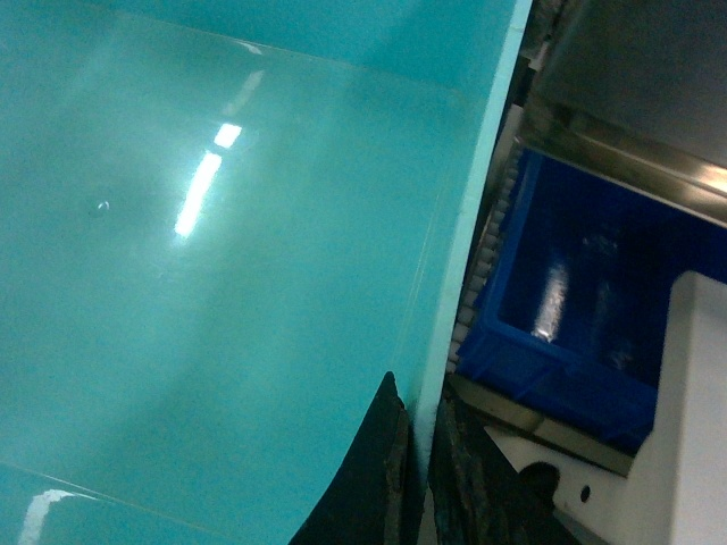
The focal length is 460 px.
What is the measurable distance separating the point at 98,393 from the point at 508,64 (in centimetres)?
19.0

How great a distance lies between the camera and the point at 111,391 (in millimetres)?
183

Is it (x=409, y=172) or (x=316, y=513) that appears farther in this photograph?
(x=409, y=172)

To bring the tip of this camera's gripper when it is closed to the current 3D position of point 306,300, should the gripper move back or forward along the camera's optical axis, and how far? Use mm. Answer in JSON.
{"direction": "forward", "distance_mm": 94}

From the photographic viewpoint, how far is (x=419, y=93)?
224 mm

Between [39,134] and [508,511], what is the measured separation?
0.844 ft

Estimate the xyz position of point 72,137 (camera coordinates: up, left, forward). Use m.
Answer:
(0.069, 0.145, 0.218)

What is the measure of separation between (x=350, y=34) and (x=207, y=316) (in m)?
0.148

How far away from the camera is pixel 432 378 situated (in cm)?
8.6

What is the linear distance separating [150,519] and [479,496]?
0.150 m

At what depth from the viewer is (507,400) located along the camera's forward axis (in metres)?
0.696

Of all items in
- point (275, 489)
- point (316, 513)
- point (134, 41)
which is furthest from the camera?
point (134, 41)

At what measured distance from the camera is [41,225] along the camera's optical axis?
0.205m

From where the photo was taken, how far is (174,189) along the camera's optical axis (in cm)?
21.1

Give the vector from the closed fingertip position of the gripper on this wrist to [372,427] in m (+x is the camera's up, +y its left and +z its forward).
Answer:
(-0.003, 0.009, -0.022)

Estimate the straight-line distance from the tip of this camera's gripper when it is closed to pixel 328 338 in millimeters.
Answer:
92

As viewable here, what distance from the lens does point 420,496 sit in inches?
3.41

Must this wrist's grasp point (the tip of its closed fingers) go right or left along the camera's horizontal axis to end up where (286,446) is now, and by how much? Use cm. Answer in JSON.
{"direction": "left", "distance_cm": 4.2}

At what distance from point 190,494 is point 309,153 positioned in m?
0.153

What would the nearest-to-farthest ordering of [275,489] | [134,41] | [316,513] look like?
[316,513] → [275,489] → [134,41]

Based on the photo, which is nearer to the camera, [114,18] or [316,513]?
[316,513]

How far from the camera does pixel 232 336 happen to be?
19.0 cm

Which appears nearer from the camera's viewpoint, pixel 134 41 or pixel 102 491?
pixel 102 491

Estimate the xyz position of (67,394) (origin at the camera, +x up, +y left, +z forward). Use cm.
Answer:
(-4.6, 12.3, 18.2)

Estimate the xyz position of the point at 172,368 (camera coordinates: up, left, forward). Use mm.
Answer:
(-36, 82, 186)

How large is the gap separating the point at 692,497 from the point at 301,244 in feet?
0.915

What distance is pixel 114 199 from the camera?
209 mm
